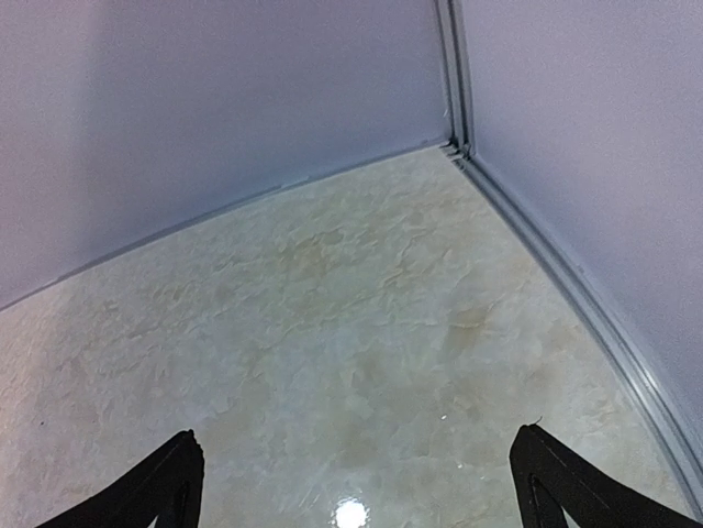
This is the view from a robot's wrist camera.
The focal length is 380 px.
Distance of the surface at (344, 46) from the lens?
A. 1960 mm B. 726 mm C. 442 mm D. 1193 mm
C.
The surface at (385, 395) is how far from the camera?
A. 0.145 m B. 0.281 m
B.
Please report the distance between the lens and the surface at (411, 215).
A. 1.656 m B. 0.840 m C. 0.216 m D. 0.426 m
D.
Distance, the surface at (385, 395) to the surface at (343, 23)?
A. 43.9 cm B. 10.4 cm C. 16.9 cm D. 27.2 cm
A.
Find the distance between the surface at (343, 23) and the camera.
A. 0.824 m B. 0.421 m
B.
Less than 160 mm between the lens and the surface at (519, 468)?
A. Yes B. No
A.
